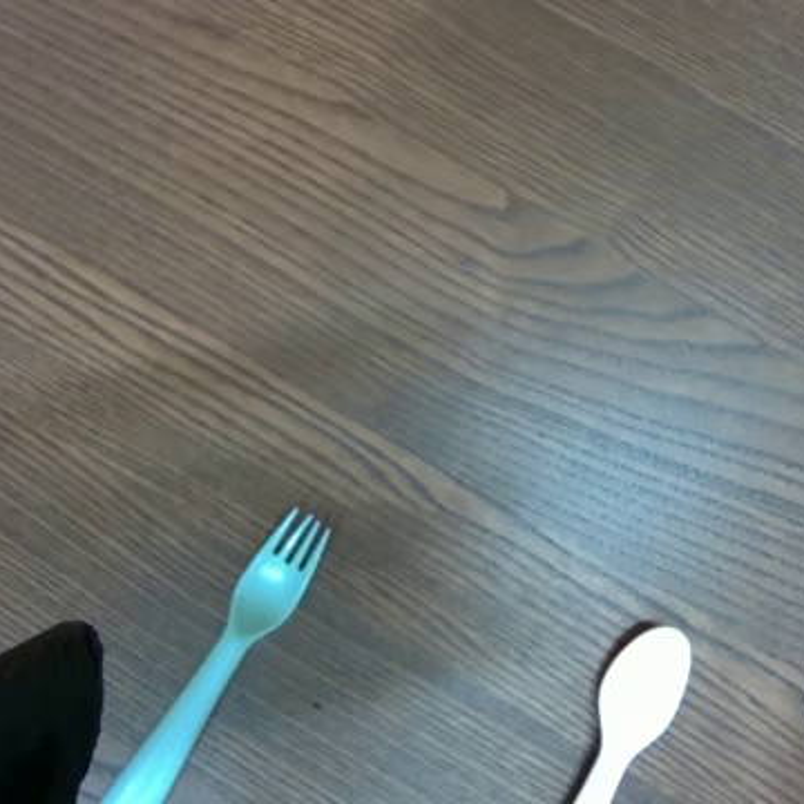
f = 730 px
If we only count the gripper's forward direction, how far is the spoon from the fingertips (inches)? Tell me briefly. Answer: Something like 6.0 inches.
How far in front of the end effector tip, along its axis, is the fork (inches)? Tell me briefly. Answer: 6.5 inches more.
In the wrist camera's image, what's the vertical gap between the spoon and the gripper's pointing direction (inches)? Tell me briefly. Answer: Estimate: 6.5 inches down.
